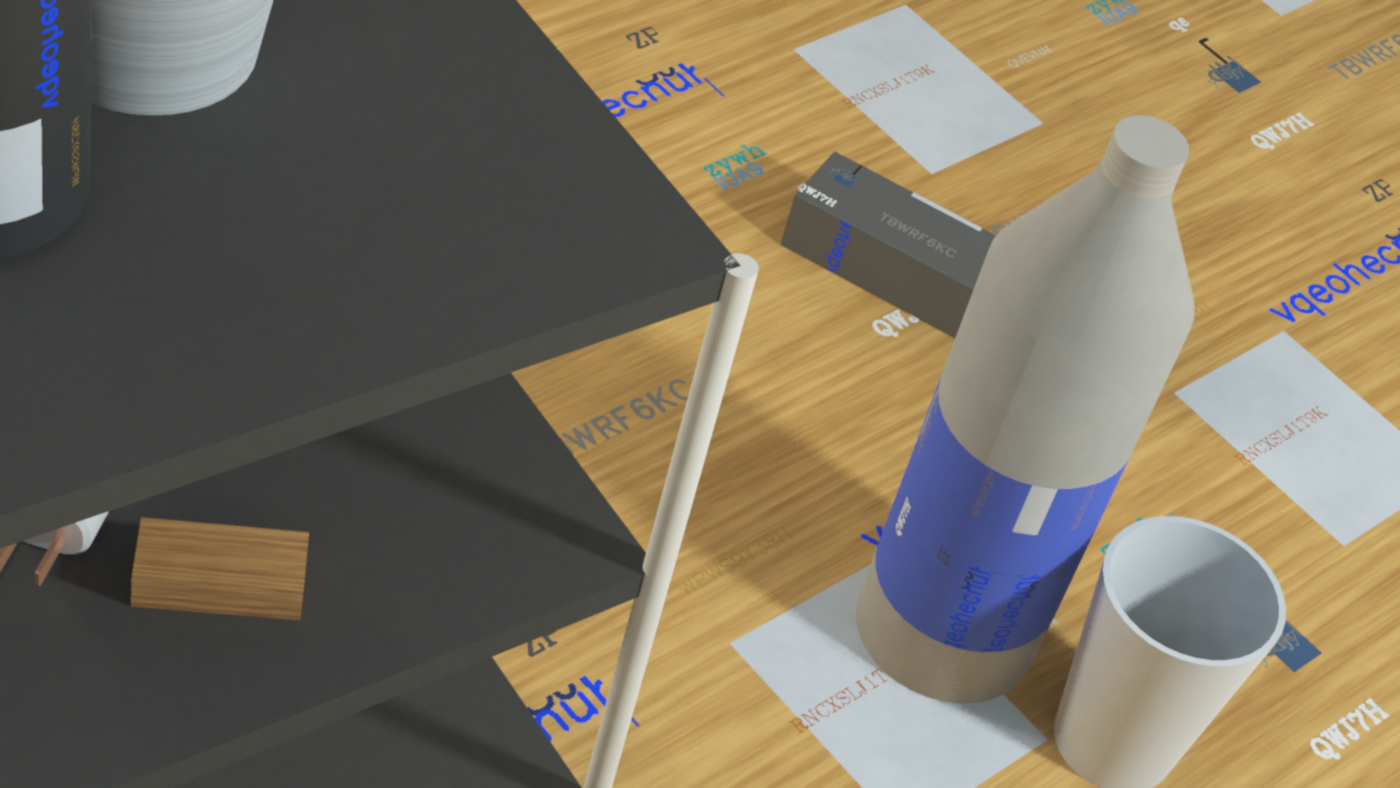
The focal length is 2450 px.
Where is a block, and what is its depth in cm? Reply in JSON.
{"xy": [219, 569], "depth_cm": 73.7}
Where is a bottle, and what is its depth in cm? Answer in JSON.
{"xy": [1032, 424], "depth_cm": 100.2}
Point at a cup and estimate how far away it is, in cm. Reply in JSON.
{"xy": [1145, 683], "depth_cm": 105.1}
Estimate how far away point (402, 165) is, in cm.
69.1
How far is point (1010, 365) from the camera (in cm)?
99.0
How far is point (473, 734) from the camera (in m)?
0.896
